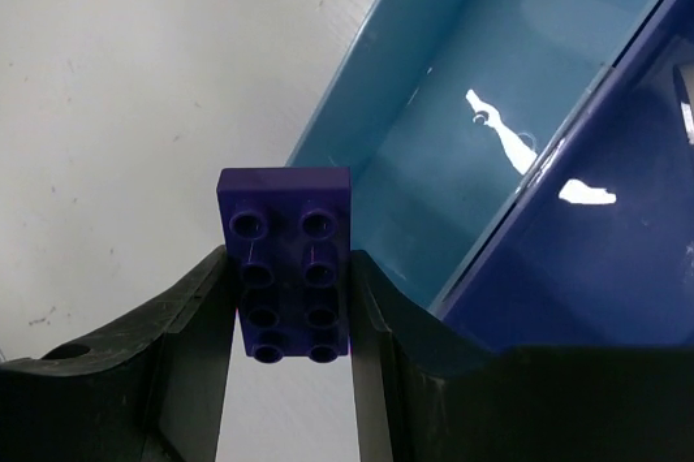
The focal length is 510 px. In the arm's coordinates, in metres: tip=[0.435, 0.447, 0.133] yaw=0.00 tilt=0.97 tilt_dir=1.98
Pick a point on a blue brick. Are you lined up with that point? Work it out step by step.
Blue brick: at (284, 216)
Spot straight below the gripper: (292, 259)
Offset right in the image ≈ 0.013 m
Offset up in the image ≈ 0.014 m
Image right, in the arm's axes = (cos(yaw), sin(yaw)) = (cos(0.00), sin(0.00)) = (1.000, 0.000)
Image up, in the arm's axes = (-sin(yaw), cos(yaw)) = (0.000, 1.000)
Move = offset right · image right + offset up · image up = 0.013 · (1.000, 0.000) + 0.014 · (0.000, 1.000) = (0.013, 0.014) m
Goal = tip + move = (0.435, 0.447) + (0.013, 0.014) = (0.448, 0.461) m
Length of the move = √(0.013² + 0.014²) = 0.019 m
Lined up (within 0.02 m)? 0.019 < 0.02, so yes
